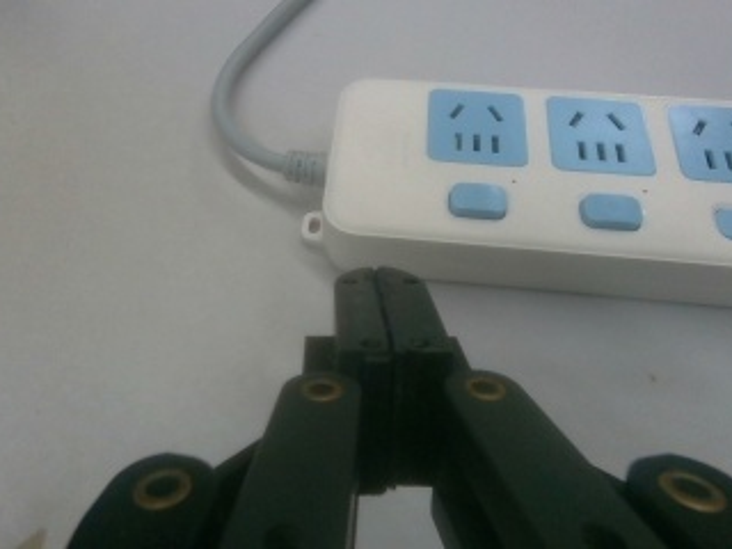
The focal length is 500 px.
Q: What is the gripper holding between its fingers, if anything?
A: Nothing, its fingers are closed together
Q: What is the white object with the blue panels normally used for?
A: Plugging in several electrical devices
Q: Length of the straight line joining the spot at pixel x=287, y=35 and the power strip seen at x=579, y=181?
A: 0.155 m
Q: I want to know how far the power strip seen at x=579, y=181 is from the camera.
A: 0.168 m
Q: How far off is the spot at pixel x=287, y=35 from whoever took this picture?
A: 0.239 m
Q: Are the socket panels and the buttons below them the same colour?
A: Yes, they are all blue.
